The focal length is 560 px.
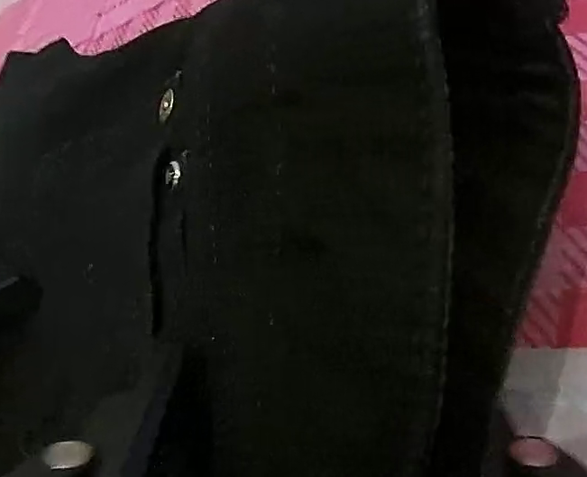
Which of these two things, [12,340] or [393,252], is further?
[12,340]

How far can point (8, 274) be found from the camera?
20.1 centimetres

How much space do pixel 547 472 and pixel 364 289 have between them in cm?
4.2

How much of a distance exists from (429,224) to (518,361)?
5.0 cm

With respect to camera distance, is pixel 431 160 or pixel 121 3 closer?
pixel 431 160

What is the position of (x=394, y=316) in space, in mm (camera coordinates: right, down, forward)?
(15, 12, 83)

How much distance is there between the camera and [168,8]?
0.828 ft

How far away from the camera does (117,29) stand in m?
0.279

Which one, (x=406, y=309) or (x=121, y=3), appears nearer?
(x=406, y=309)

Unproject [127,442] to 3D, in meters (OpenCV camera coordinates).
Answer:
(-0.027, 0.034, 0.083)

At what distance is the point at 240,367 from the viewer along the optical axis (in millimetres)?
99

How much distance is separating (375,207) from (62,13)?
35.8cm

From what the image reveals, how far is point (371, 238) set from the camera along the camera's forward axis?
86 millimetres

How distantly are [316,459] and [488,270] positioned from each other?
0.047 metres

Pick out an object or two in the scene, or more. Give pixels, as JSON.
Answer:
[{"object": "pants", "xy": [344, 224]}]

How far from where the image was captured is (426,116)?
7.9 cm

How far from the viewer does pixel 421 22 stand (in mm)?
76

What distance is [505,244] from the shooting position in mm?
102
